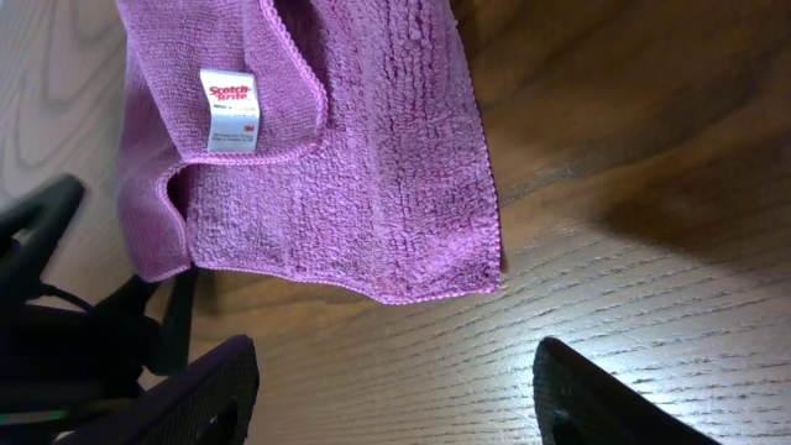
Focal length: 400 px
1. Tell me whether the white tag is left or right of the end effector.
Left.
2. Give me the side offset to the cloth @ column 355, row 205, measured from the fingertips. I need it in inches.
0.6 inches left.
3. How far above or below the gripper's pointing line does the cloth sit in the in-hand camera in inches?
0.4 inches up.
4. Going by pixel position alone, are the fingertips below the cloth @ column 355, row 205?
Yes.
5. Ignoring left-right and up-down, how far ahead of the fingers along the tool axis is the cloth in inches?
Around 3.0 inches.
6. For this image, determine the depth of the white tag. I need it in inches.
Around 6.3 inches.
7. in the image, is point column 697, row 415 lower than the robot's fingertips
Yes.
